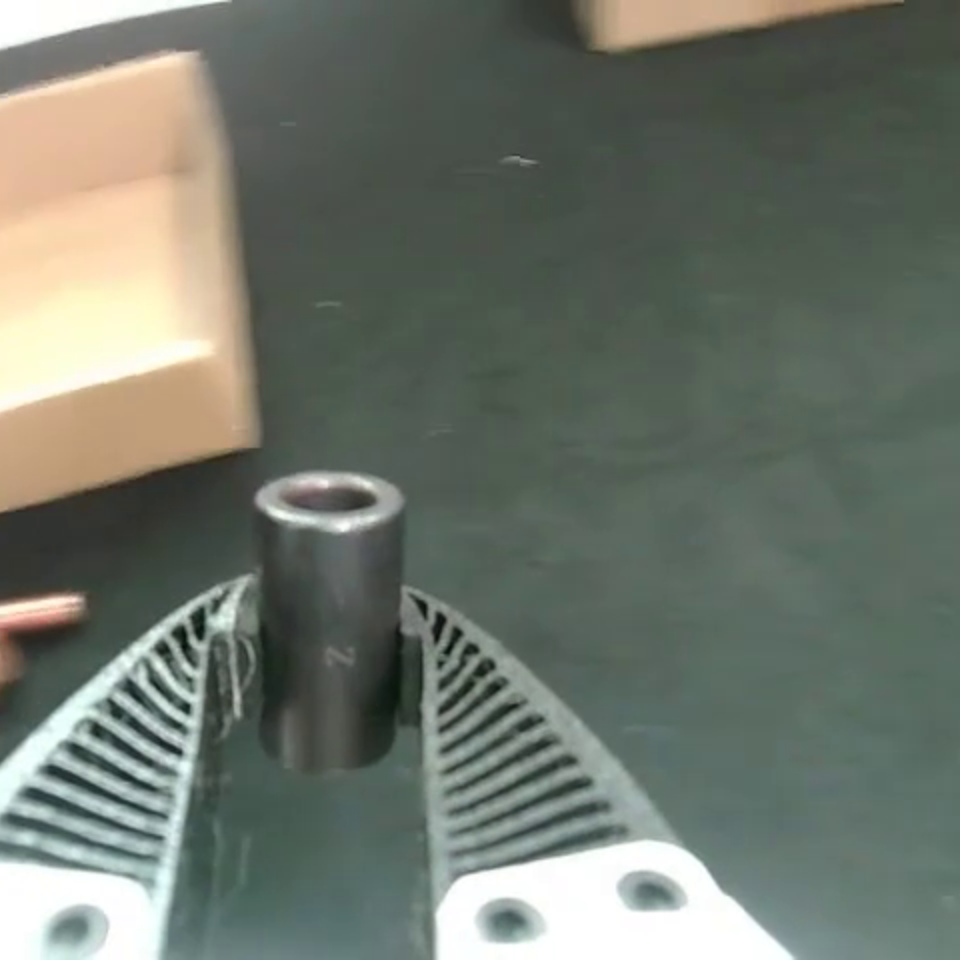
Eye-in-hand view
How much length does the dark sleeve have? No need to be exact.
4 cm
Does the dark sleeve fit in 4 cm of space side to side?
yes
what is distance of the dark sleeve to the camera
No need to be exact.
11 cm
